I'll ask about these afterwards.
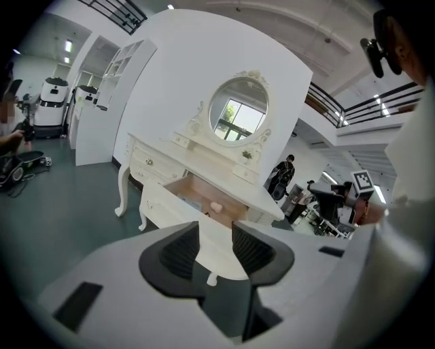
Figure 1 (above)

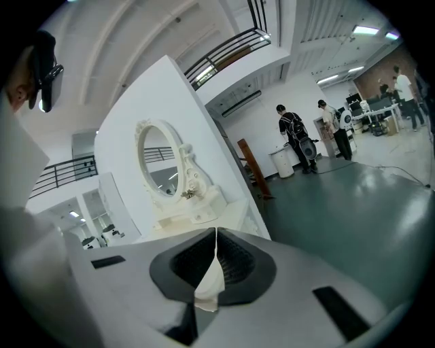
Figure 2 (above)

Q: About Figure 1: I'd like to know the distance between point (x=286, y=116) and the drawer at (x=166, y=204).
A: The distance of point (x=286, y=116) from the drawer at (x=166, y=204) is about 38.3 inches.
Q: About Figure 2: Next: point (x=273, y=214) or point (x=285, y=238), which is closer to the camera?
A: Of point (x=285, y=238) and point (x=273, y=214), the one nearer the lens is point (x=285, y=238).
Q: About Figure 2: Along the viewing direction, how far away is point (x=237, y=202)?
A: Seen from the camera, point (x=237, y=202) lies at a depth of 20.8 inches.
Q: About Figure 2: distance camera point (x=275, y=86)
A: Point (x=275, y=86) lies at roughly 87.7 inches from the camera.
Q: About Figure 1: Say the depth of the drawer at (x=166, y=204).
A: In camera coordinates, the drawer at (x=166, y=204) has a depth of 9.4 inches.
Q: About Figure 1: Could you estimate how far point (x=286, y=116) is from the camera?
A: Relative to the camera, point (x=286, y=116) sits at a depth of 26.5 inches.
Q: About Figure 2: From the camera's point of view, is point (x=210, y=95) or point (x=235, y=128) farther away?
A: When point (x=235, y=128) and point (x=210, y=95) are compared by camera distance, the farther is point (x=235, y=128).
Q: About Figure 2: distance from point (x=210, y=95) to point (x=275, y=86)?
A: The estimated distance from point (x=275, y=86) to point (x=210, y=95) is 84.6 inches.
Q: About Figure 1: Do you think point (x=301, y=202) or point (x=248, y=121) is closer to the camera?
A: Depth-wise, of point (x=301, y=202) and point (x=248, y=121), the nearer is point (x=248, y=121).
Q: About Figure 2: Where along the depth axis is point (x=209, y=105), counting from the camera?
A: Point (x=209, y=105) sits 77.5 inches from the camera.
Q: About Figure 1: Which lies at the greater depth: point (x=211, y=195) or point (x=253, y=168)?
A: When point (x=211, y=195) and point (x=253, y=168) are compared by camera distance, the farther is point (x=253, y=168).
